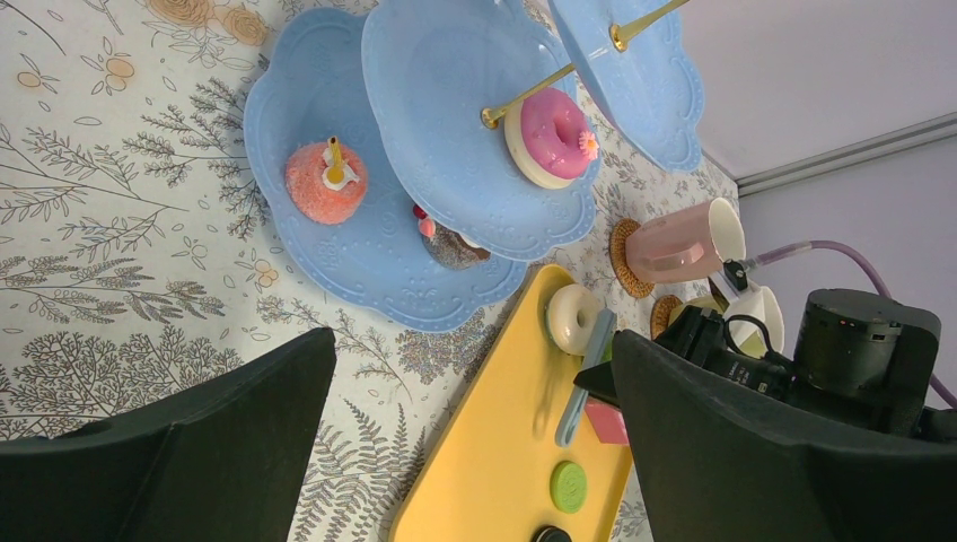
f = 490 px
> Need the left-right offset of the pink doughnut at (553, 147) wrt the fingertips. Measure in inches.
It's 1.9 inches to the right.
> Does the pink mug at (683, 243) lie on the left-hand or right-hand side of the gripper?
Right, judging by the image.
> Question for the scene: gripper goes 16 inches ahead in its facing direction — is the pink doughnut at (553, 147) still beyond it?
nope
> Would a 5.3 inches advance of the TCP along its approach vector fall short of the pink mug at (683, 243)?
yep
